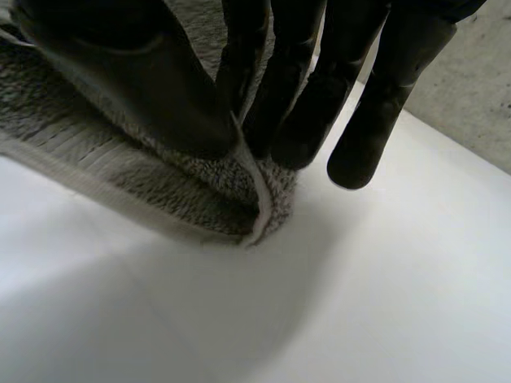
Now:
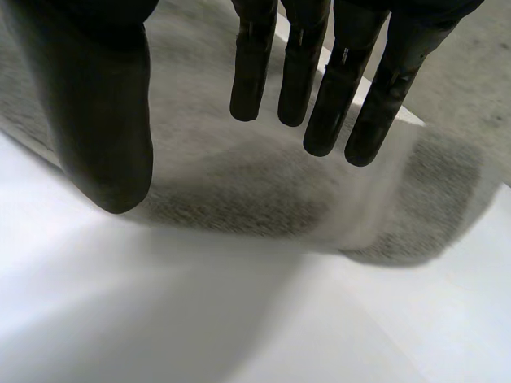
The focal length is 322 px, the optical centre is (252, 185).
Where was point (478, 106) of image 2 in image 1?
[482, 94]
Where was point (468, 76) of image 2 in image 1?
[467, 59]
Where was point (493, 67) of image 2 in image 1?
[497, 45]
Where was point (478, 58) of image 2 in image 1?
[478, 36]
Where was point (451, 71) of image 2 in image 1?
[445, 56]
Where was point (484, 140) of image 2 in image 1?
[495, 134]
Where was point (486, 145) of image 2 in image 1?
[497, 141]
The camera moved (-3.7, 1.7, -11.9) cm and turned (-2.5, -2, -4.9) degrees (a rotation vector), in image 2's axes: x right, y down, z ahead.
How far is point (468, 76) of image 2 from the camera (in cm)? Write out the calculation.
Match in image 1: (467, 59)
Lens distortion: small
Without the rotation = (467, 59) rotated by (2.5, 2, 4.9) degrees = (499, 59)
Shift in x = 499 − 468 = 31 px
Pixels from centre = 499 − 252 = 247 px
Depth = (focal length × move right − pixels from centre × move ahead) ÷ shift = (322 × (-3.7) − 247 × (-11.9)) ÷ 31 = (-1191.4 − (-2939.3)) ÷ 31 = 1747.9 ÷ 31 = 56.4 cm
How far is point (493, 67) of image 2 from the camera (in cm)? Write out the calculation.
Match in image 1: (497, 45)
Lens distortion: small
Without the rotation = (497, 45) rotated by (2.5, 2, 4.9) degrees = (533, 47)
Shift in x = 533 − 493 = 40 px
Pixels from centre = 533 − 252 = 281 px
Depth = (focal length × move right − pixels from centre × move ahead) ÷ shift = (322 × (-3.7) − 281 × (-11.9)) ÷ 40 = (-1191.4 − (-3343.9)) ÷ 40 = 2152.5 ÷ 40 = 53.8 cm
